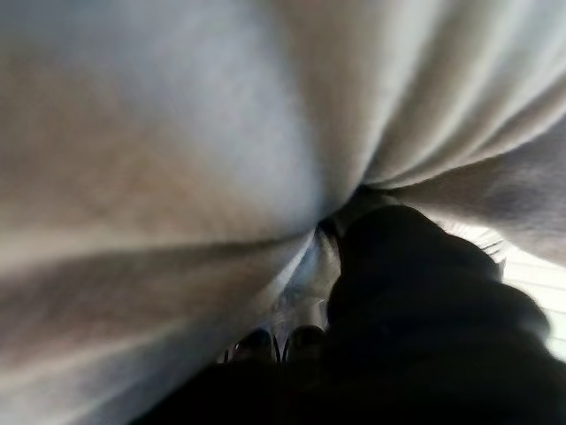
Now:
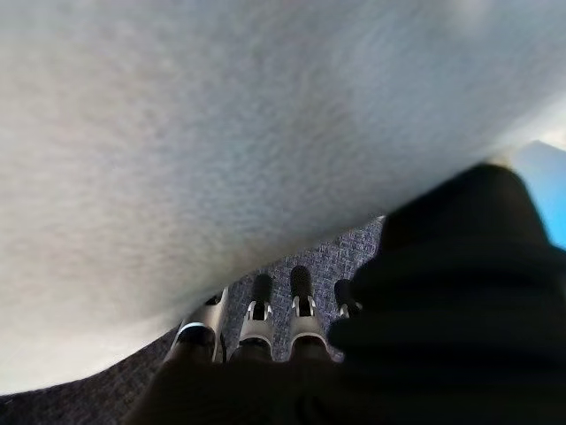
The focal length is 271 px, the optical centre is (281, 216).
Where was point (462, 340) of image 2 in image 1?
on the gripper
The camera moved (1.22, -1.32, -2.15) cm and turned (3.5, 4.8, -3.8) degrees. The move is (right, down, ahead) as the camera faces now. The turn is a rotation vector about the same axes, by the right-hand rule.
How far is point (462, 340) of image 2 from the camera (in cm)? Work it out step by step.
Same point in image 1: it moves with the camera, so can't triangulate
Estimated depth ≈ 4.2 cm
